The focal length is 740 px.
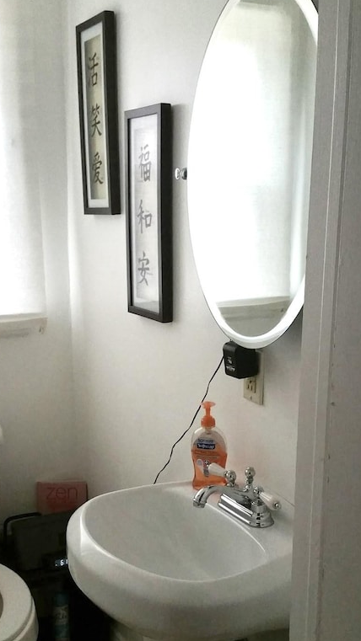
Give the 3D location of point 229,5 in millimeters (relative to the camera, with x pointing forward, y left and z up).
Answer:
(1523, -96, 621)

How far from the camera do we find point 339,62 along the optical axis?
816 millimetres

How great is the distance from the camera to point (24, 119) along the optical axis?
7.81 ft

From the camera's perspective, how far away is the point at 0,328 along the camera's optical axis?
7.91 ft

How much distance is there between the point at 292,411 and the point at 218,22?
801mm

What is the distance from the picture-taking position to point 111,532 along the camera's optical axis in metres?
1.58

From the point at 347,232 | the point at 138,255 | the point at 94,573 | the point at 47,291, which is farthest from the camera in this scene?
the point at 47,291

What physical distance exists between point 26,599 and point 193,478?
2.10 ft

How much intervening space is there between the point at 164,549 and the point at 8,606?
58 cm

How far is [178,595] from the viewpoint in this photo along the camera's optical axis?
1223 mm

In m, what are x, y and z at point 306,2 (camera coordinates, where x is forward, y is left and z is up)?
(1.33, -0.22, 0.54)

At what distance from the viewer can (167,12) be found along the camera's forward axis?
1820 millimetres

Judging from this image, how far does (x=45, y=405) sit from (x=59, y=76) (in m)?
1.10

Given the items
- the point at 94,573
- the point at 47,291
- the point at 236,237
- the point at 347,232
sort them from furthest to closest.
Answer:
the point at 47,291 → the point at 236,237 → the point at 94,573 → the point at 347,232

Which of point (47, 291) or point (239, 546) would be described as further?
point (47, 291)

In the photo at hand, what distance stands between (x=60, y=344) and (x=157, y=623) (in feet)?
4.79

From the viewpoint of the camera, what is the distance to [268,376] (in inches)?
60.6

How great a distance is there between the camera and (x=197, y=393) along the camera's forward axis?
182 centimetres

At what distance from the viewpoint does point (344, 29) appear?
807 millimetres

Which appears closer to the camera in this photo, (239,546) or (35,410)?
(239,546)

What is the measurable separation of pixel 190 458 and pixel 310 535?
991mm

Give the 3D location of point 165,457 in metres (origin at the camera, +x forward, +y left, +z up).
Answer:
(2.01, 0.04, -0.38)

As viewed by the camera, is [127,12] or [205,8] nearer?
[205,8]
